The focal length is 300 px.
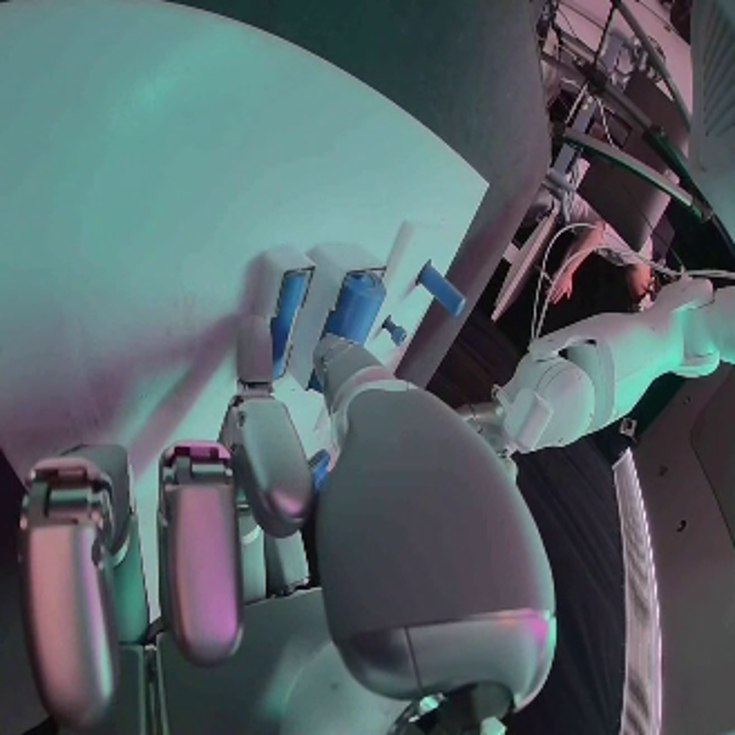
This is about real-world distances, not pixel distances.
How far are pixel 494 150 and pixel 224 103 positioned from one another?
295mm

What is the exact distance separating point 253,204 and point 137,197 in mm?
44

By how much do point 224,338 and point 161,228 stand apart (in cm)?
5.4

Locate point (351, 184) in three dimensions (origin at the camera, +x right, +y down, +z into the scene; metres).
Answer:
(-0.005, -0.072, 0.141)

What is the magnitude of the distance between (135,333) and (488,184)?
0.353m

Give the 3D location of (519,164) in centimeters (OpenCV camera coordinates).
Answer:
(22.4, -23.5, 38.3)

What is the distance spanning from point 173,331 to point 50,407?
0.051 meters

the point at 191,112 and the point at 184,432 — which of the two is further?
the point at 184,432

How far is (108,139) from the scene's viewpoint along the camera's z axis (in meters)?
0.051

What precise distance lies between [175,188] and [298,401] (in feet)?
0.542

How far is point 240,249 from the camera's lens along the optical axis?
4.22 inches

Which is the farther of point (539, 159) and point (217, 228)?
point (539, 159)

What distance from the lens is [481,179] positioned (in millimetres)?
287

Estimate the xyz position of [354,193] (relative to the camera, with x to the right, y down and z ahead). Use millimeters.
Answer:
(-5, -71, 146)

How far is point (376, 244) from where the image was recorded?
0.620 feet

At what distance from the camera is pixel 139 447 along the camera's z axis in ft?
0.352

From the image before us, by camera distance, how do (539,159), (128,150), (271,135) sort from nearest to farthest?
(128,150)
(271,135)
(539,159)

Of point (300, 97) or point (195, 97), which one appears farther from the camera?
point (300, 97)

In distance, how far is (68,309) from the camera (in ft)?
0.192

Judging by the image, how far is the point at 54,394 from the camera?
6.3 centimetres

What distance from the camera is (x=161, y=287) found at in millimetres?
85

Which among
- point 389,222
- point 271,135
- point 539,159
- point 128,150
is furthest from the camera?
point 539,159

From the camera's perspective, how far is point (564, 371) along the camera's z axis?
1.092 ft
